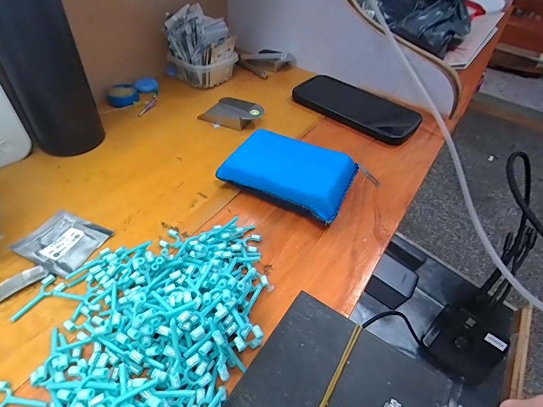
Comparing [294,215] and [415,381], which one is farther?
[294,215]

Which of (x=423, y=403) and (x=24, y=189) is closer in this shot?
(x=423, y=403)

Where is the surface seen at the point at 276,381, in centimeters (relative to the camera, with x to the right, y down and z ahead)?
(0.3, 10.6, 19.3)

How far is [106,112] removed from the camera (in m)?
0.39

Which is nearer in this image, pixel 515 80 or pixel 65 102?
pixel 65 102

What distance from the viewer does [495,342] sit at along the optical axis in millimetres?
428

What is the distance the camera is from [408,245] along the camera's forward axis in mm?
519

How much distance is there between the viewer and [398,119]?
44.5 centimetres

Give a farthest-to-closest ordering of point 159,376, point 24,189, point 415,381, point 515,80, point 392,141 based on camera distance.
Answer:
1. point 515,80
2. point 392,141
3. point 24,189
4. point 415,381
5. point 159,376

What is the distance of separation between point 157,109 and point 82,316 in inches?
10.70

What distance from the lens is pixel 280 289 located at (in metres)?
0.24

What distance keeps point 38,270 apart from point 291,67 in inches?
17.13

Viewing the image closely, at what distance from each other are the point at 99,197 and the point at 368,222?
0.24m

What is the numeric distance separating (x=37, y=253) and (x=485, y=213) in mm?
1692

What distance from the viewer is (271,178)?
0.28m

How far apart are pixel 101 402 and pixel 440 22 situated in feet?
2.10

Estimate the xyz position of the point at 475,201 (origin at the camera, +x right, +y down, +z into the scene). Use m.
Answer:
(0.971, -0.011, 1.546)

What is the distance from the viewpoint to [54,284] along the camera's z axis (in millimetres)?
234

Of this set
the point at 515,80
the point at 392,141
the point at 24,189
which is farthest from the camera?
the point at 515,80

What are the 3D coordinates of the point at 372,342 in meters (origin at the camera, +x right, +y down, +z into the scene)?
(0.067, 0.092, 0.215)

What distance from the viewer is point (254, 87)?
1.523 ft

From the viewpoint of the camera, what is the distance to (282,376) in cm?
19.5

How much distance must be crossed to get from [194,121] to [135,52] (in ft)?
0.45
